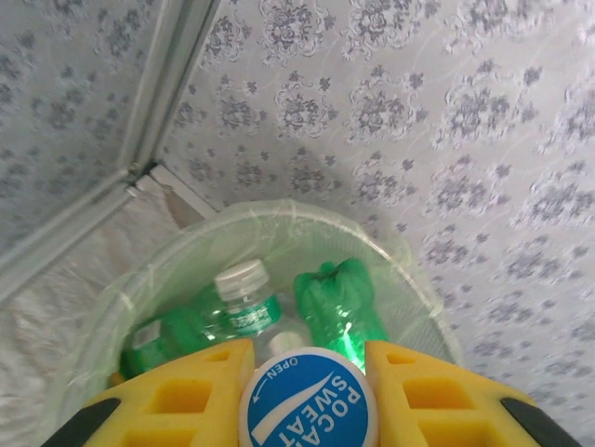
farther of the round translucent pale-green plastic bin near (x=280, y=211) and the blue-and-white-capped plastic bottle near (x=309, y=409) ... The round translucent pale-green plastic bin.
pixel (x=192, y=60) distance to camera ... 40 cm.
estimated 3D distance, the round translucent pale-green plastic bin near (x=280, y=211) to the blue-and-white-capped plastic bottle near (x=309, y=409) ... 18 cm.
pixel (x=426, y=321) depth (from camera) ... 29 cm.
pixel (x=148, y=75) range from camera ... 40 cm.
